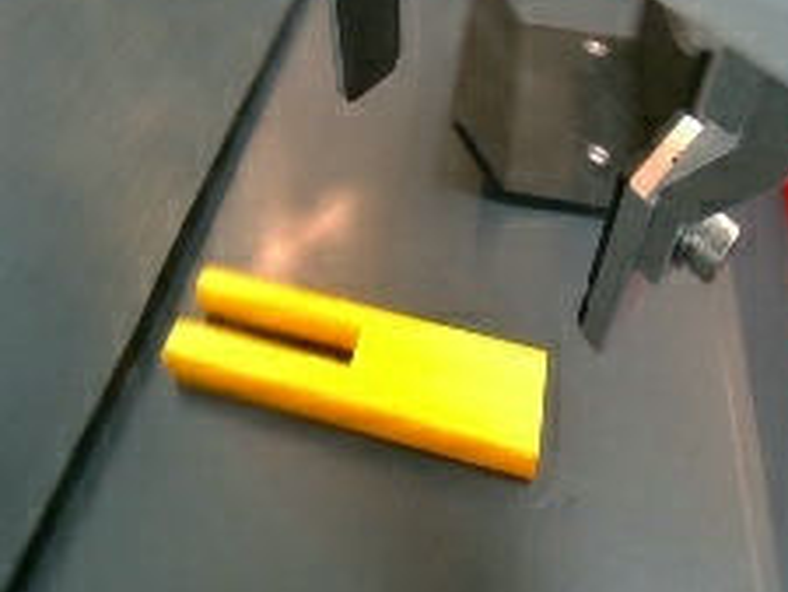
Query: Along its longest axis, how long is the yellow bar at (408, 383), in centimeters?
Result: It comes to about 15.0 cm.
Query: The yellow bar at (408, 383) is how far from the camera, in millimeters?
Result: 212 mm.
